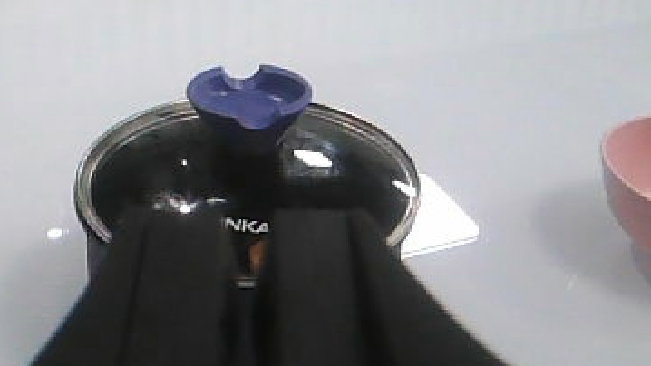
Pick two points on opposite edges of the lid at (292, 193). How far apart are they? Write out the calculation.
Actual size ≈ 16.5 cm
Edge pixels: (75, 191), (417, 195)
Size in the image = √((417 − 75)² + (195 − 191)²) = 342 px
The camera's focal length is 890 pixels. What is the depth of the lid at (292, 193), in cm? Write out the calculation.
Depth = focal length × actual size / size in the image = 890 × 16.5 / 342 = 42.9 cm
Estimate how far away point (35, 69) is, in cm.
75.4
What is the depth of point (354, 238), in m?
0.102
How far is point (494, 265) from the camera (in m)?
0.524
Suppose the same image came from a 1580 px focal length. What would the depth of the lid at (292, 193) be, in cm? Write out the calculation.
Depth = focal length × actual size / size in the image = 1580 × 16.5 / 342 = 76.2 cm
